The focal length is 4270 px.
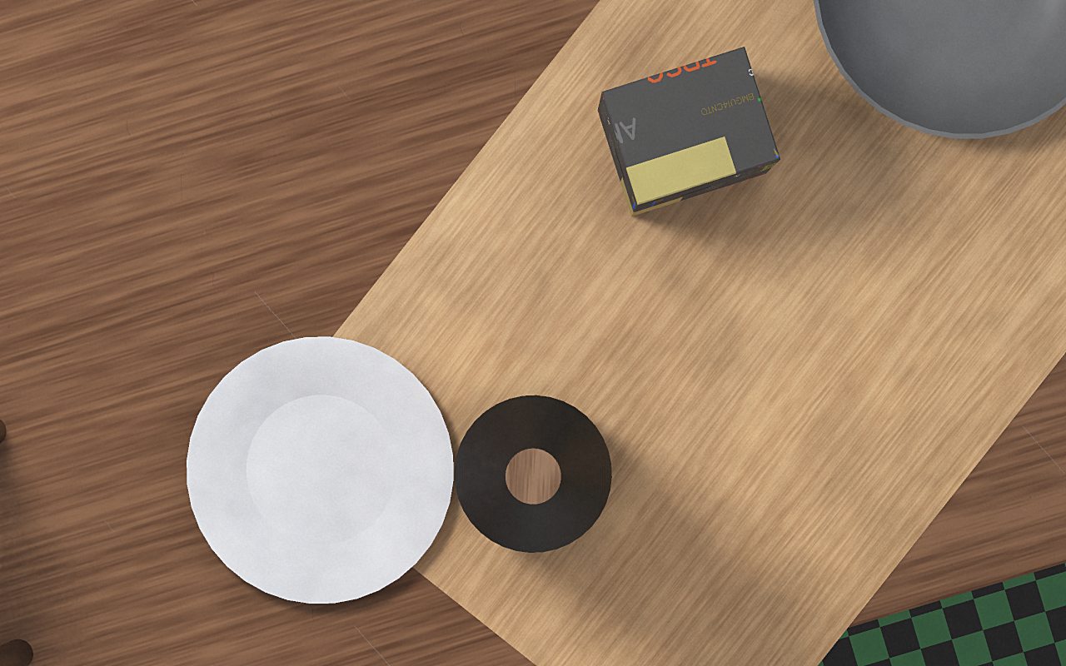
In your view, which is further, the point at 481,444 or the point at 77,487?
the point at 77,487

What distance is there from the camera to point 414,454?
8.548ft

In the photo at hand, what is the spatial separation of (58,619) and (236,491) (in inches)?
5.32

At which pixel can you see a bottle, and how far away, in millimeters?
(533, 474), 2304 millimeters

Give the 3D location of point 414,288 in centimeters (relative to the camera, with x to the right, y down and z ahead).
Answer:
(-7.3, -2.7, 261.7)

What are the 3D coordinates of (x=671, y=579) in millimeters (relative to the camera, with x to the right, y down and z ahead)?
(85, 151, 2614)

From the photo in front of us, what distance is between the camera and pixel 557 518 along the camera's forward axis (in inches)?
92.57

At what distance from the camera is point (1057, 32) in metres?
2.609

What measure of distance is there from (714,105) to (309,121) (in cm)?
29.0

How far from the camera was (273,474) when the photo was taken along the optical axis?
8.567 feet

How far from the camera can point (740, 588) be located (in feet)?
8.577

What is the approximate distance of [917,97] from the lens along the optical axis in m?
2.602

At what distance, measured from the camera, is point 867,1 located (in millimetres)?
2612

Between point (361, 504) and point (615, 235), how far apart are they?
0.227m

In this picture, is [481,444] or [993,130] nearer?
[481,444]

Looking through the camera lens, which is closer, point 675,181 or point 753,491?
point 675,181

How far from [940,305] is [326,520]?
0.398 m

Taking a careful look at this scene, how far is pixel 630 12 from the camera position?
2620 mm
